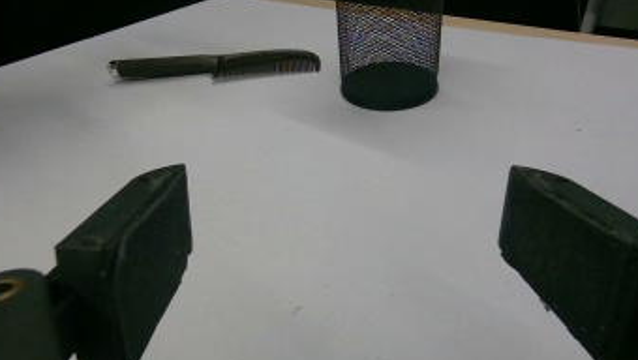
- distance camera the spot at pixel x=151, y=261
- The spot at pixel x=151, y=261 sits 0.076 m from the camera.
- Can you tell me whether the spot at pixel x=443, y=244 or the spot at pixel x=334, y=147 is closer to the camera?
- Of the spot at pixel x=443, y=244 and the spot at pixel x=334, y=147, the lower depth value goes to the spot at pixel x=443, y=244.
- Is the spot at pixel x=186, y=75 at less than 0.3 m from the camera?
- No.
- Give me the range from the camera to the spot at pixel x=29, y=267.
- Looking through the camera, the spot at pixel x=29, y=267 is about 0.223 m away.
- I need to know which of the spot at pixel x=295, y=145 and the spot at pixel x=623, y=29 is farther from the camera.
- Of the two, the spot at pixel x=295, y=145 and the spot at pixel x=623, y=29, the farther is the spot at pixel x=623, y=29.
